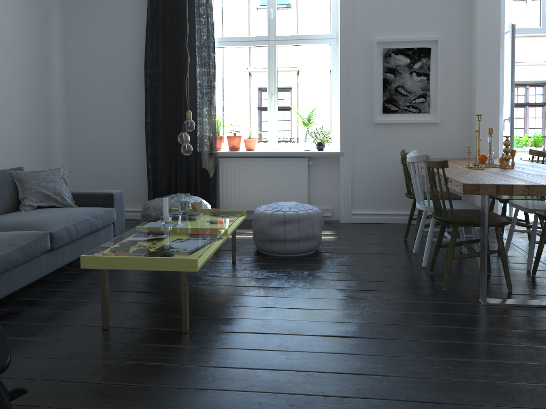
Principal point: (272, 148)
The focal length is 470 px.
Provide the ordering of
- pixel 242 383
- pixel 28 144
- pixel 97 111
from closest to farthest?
pixel 242 383, pixel 28 144, pixel 97 111

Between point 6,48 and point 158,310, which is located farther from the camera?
point 6,48

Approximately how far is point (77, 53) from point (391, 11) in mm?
3518

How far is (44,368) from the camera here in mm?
2028

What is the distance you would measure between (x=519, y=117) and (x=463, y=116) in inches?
365

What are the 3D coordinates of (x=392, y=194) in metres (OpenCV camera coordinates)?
(1.28, 0.49, 5.02)

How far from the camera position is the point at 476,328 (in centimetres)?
239

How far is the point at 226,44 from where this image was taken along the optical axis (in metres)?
5.63

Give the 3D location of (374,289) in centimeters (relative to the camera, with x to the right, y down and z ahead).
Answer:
(64, 90, 298)

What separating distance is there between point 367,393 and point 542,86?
517 inches

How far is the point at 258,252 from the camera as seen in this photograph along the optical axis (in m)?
3.89

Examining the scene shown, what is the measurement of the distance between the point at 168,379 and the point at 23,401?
54cm

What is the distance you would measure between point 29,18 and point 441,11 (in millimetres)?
4211

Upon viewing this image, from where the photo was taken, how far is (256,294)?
2916 millimetres

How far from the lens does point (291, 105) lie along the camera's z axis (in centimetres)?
559

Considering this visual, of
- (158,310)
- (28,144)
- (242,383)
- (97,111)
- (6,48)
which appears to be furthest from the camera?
(97,111)

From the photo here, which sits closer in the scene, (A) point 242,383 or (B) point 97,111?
(A) point 242,383

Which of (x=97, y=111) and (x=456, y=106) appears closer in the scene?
(x=456, y=106)

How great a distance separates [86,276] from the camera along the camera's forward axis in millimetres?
3302

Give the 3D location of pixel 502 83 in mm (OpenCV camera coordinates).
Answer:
(2350, -670, 4818)

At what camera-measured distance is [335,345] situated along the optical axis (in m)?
2.21

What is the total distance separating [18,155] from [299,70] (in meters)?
3.12

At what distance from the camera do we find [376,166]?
503cm
